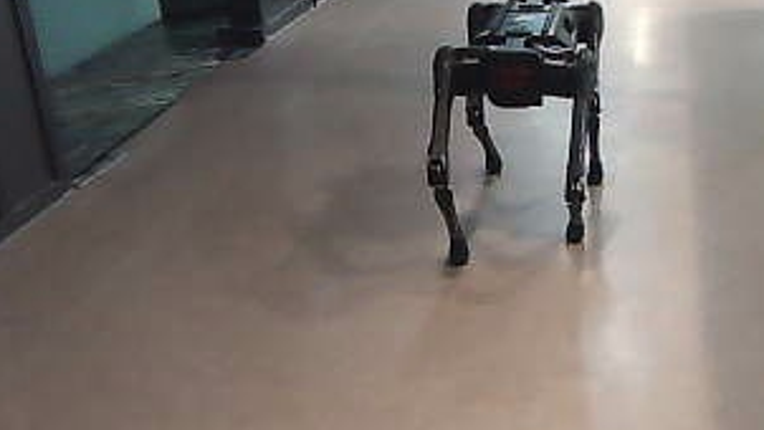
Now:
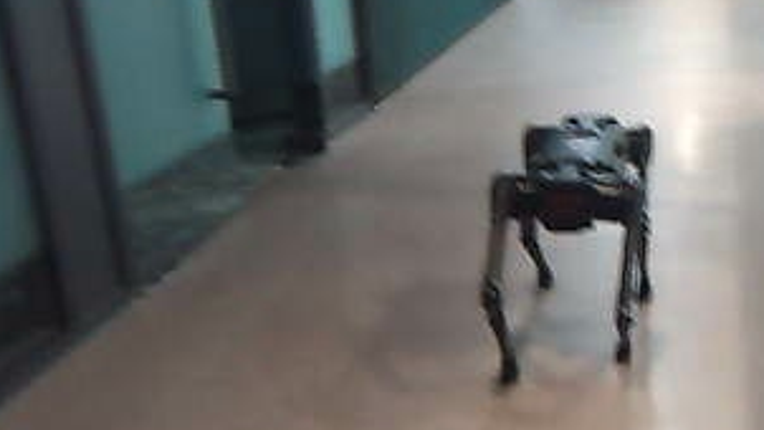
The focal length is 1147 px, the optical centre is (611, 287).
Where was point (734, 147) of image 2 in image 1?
[686, 38]
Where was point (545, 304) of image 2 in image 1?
[494, 189]
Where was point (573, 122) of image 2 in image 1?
[519, 0]
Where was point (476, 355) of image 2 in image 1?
[424, 238]
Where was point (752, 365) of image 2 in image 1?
[706, 243]
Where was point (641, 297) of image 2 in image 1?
[592, 178]
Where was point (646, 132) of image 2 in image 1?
[595, 7]
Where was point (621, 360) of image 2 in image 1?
[572, 241]
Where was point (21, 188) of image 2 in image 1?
out of view
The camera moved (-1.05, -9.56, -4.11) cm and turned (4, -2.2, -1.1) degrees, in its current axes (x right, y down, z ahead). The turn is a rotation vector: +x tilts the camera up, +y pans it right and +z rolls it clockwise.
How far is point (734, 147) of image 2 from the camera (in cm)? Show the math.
Match in image 1: (686, 38)
Lens distortion: small
Corrected for the turn = (686, 38) rotated by (-4, 2.2, 1.1) degrees = (733, 122)
Parallax in y = 122 - 147 = -25 px
Pixels from centre = 122 - 287 = -165 px
Depth = (focal length × move down - pixels from centre × move ahead) / parallax = (1147 × (-9.56) - (-165) × (-4.11)) / (-25) = (-10965.32 - 678.15) / (-25) = -11643.47 / (-25) = 465.7 cm
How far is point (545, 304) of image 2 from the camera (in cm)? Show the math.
Match in image 1: (494, 189)
Lens distortion: small
Corrected for the turn = (494, 189) rotated by (-4, 2.2, 1.1) degrees = (540, 268)
Parallax in y = 268 - 304 = -36 px
Pixels from centre = 268 - 287 = -19 px
Depth = (focal length × move down - pixels from centre × move ahead) / parallax = (1147 × (-9.56) - (-19) × (-4.11)) / (-36) = (-10965.32 - 78.09) / (-36) = -11043.41 / (-36) = 306.8 cm
